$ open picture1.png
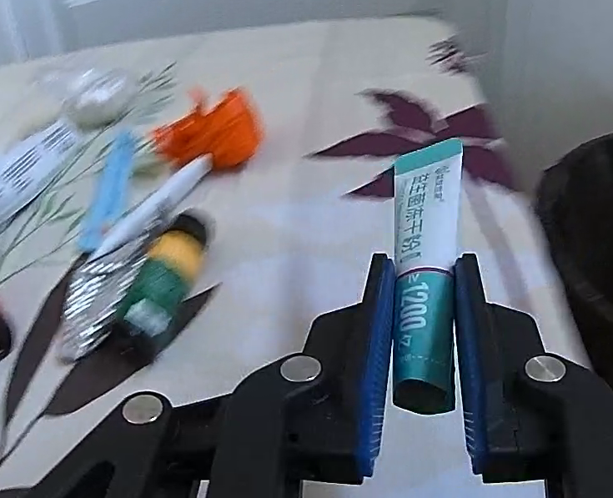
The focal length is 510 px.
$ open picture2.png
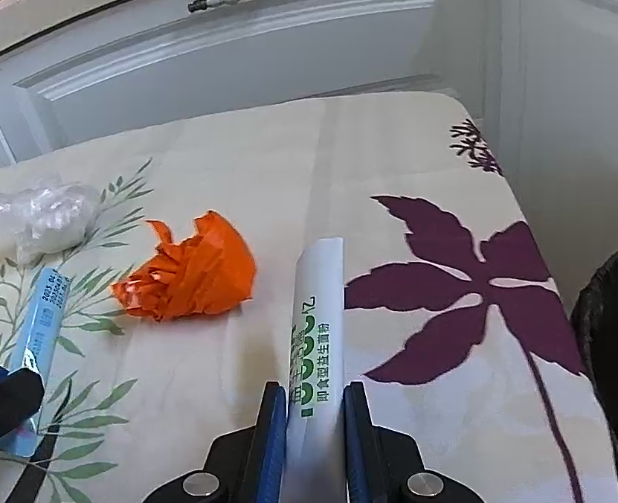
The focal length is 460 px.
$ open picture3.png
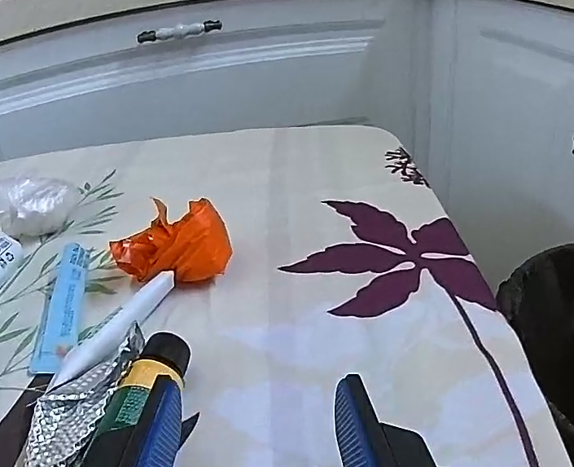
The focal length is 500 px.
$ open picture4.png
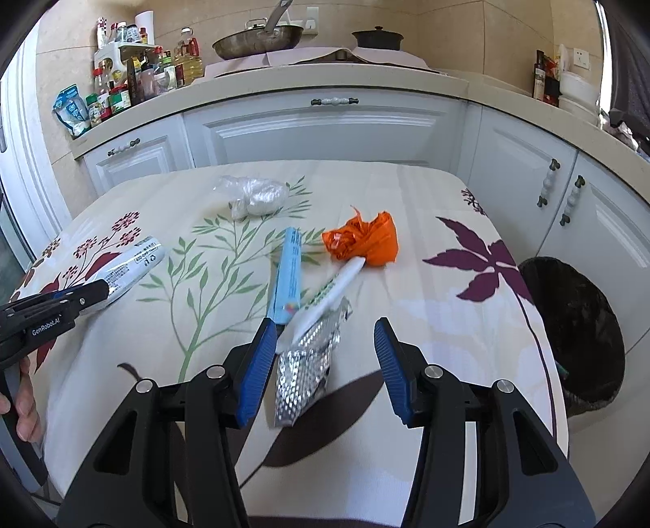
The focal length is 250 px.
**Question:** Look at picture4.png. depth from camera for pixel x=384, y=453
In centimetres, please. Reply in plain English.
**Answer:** Looks like 9.9 cm.

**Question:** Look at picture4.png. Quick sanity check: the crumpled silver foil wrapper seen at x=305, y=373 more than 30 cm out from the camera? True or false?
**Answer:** False

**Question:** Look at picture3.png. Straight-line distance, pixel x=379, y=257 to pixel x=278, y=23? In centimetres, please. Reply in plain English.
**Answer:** ~54.8 cm

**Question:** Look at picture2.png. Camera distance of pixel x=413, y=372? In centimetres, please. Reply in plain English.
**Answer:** The camera is 15.7 cm from pixel x=413, y=372.

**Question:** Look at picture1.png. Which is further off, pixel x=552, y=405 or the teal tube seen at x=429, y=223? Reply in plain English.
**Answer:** That would be the teal tube seen at x=429, y=223.

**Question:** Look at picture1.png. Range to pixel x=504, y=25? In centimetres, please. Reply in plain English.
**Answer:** 78.9 cm.

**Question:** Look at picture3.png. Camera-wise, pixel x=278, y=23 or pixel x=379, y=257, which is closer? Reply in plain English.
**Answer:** Should be pixel x=379, y=257.

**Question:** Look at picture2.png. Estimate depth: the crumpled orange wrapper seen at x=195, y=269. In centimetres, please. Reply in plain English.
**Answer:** Close to 17.7 cm.

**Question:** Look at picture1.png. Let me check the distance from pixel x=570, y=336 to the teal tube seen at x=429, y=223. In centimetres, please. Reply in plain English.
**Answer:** Approximately 8.3 cm.

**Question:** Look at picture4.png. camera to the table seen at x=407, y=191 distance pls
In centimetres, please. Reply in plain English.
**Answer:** Depth: 30.3 cm.

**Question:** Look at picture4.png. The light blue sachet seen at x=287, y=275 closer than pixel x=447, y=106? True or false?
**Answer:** True

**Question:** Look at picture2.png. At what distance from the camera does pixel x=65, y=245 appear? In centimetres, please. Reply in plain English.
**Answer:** The depth is 25.5 cm.

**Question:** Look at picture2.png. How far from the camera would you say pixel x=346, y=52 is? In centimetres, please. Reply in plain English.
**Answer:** The depth is 63.9 cm.

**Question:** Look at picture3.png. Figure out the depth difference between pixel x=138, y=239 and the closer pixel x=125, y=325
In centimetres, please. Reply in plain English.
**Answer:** Just about 3.9 cm.

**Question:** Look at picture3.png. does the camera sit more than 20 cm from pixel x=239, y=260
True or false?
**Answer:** True

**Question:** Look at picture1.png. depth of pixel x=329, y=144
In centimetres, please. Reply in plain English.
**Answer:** 28.9 cm from the camera.

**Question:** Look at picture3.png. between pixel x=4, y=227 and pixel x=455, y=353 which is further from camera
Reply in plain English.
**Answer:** The more distant is pixel x=4, y=227.

